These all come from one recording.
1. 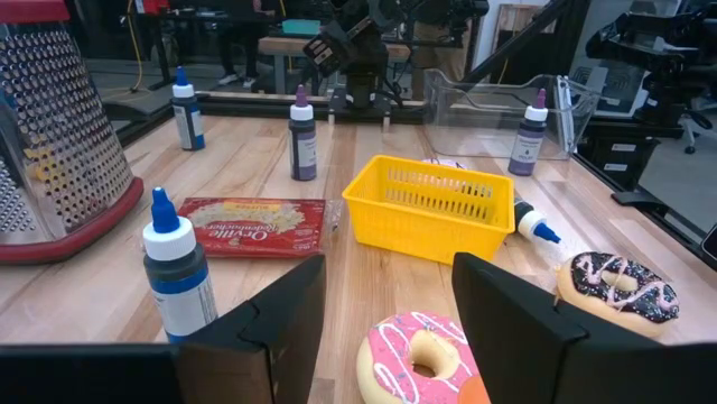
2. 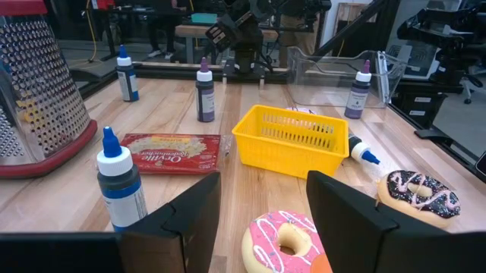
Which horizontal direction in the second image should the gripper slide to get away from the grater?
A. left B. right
B.
